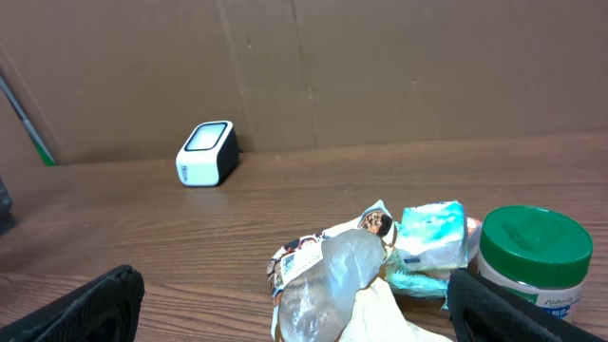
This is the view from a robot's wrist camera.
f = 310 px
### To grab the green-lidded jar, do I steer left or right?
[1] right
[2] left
[1] right

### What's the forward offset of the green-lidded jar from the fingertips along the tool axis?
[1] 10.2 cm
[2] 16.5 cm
[1] 10.2 cm

